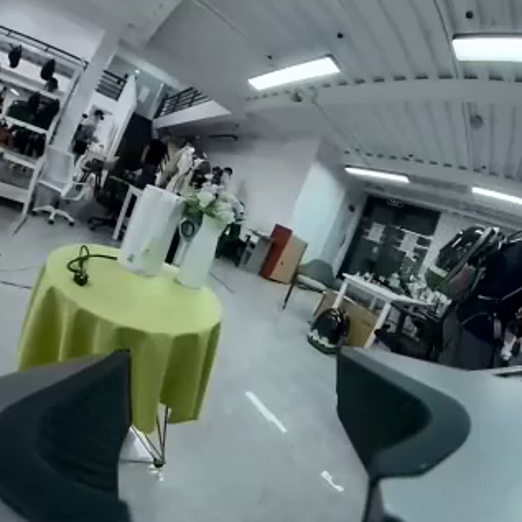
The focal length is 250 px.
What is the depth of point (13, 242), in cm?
170.3
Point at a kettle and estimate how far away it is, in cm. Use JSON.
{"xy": [150, 229], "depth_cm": 66.2}
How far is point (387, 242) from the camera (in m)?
4.807
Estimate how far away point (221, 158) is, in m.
5.778
